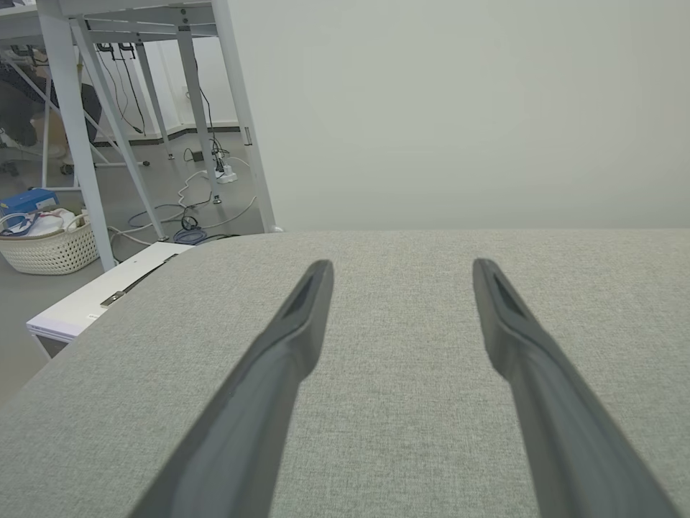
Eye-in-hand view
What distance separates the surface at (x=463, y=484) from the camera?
20 centimetres.
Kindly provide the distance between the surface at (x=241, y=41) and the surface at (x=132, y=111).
243 centimetres.
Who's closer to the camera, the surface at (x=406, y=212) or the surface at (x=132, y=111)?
The surface at (x=406, y=212).
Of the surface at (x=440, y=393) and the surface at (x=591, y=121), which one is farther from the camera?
The surface at (x=591, y=121).
